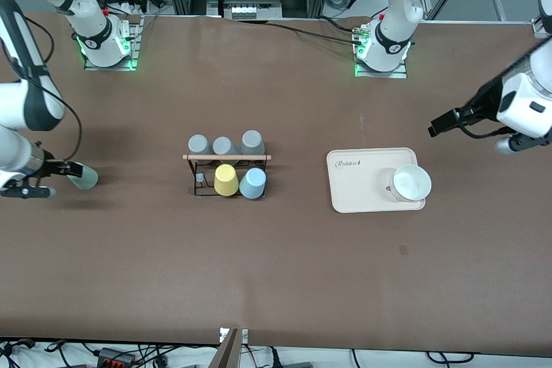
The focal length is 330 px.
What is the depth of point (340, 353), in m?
0.958
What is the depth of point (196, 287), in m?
1.010
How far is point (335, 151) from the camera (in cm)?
115.0
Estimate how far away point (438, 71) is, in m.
1.266
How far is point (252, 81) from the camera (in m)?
1.235
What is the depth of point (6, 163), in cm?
70.4
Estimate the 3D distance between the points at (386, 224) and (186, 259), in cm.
64.5
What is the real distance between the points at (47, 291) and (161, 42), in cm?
97.1
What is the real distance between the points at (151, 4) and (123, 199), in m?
1.721
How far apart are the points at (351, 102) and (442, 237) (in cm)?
54.7
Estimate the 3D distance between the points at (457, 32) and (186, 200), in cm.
125.0
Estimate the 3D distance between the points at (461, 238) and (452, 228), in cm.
3.9
